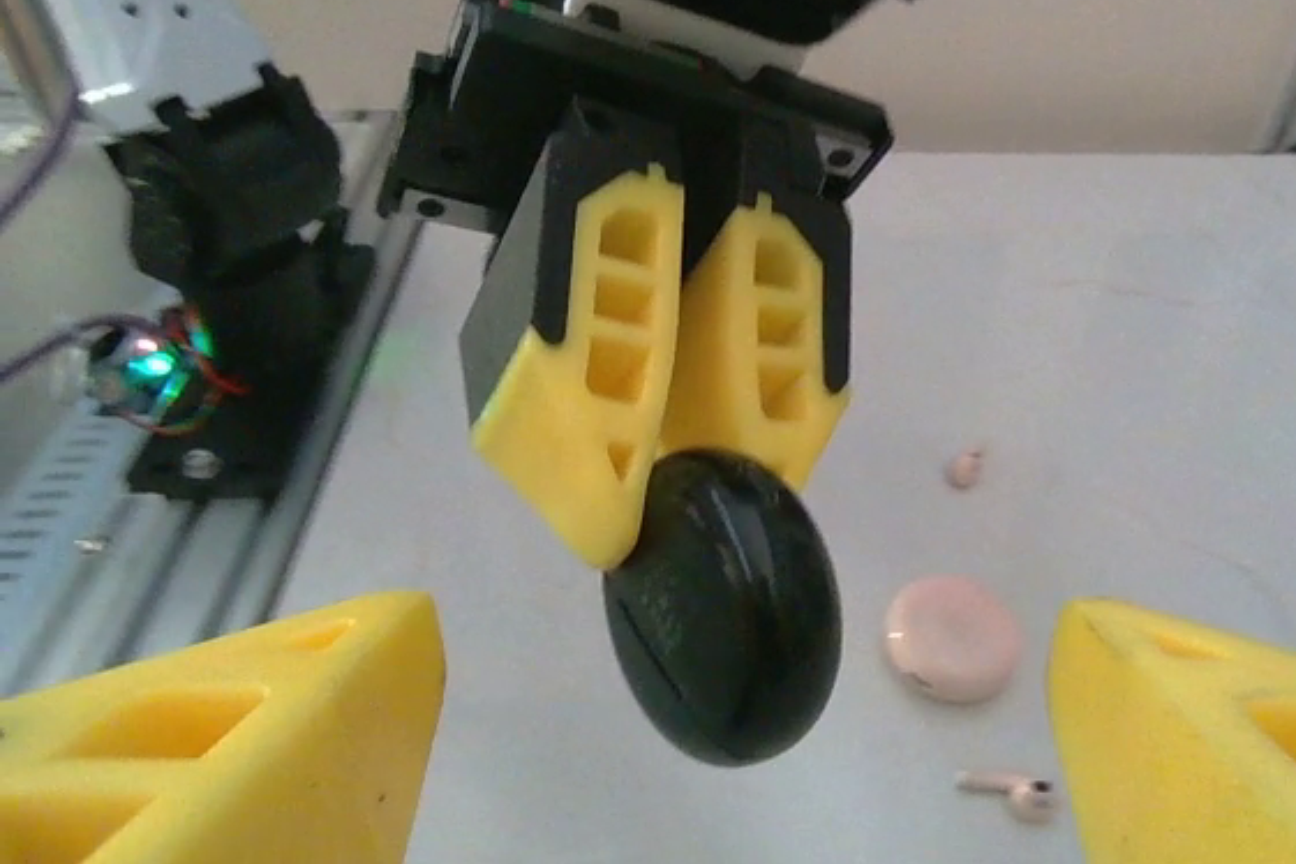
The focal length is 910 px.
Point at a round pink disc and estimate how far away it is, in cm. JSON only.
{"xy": [955, 641], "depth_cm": 33.7}
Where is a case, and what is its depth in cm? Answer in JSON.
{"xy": [721, 648], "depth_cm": 12.6}
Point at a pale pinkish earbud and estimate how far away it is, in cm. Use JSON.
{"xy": [1013, 793], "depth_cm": 30.4}
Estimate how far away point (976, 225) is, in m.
0.622
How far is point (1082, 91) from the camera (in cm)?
76.5
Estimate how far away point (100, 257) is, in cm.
54.8
